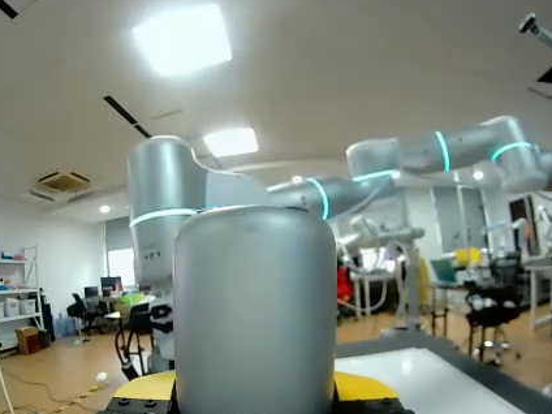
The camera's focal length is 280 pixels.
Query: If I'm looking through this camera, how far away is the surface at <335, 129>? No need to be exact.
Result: I'd estimate 11 feet.
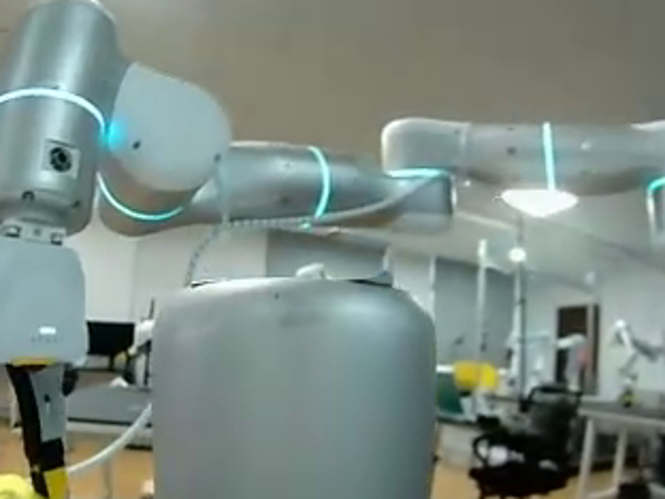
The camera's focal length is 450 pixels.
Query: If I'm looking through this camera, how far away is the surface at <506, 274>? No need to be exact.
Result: I'd estimate 18 feet.
